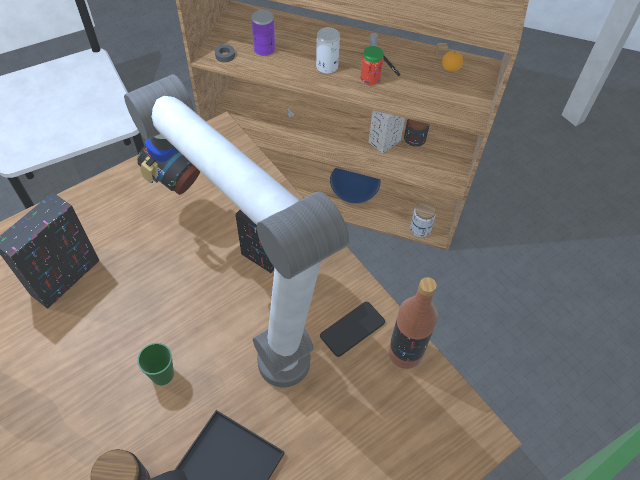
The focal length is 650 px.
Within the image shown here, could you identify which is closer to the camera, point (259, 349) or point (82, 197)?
point (259, 349)

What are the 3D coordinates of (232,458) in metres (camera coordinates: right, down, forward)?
(-0.172, 0.430, 1.272)

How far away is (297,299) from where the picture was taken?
3.251ft

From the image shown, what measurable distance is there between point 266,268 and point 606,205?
1.527 m

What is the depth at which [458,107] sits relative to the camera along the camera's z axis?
185.5 cm

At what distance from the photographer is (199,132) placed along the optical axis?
1.011m

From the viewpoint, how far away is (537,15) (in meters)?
2.918

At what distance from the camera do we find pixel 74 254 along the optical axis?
142.4cm

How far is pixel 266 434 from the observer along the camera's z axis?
51.28 inches

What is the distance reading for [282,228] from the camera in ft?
2.688

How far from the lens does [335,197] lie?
2.406 m

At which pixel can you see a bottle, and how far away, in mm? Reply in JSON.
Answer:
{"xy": [414, 326], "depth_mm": 1226}

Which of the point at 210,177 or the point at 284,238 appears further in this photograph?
the point at 210,177

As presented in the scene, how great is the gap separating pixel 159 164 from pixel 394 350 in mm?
641

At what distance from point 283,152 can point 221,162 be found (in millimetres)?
1194

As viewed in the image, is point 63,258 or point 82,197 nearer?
point 63,258

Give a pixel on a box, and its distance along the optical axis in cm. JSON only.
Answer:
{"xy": [48, 250], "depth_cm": 134.5}

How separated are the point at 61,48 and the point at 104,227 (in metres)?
1.621

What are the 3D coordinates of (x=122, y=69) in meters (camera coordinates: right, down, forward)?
(-0.847, -0.731, 2.769)
